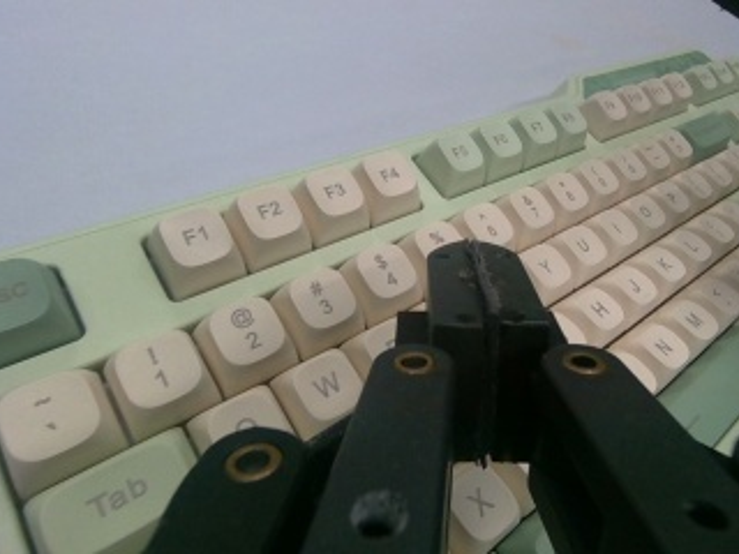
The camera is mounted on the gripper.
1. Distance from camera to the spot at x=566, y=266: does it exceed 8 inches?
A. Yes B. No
B
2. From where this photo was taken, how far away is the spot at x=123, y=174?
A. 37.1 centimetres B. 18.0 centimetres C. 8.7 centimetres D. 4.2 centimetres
B
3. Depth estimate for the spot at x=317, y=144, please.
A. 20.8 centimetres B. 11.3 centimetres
A
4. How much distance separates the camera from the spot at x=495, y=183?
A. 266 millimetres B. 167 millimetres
B
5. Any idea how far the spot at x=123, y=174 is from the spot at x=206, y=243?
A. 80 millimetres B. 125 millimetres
A
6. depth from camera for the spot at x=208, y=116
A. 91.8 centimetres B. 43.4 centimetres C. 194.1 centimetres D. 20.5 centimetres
D
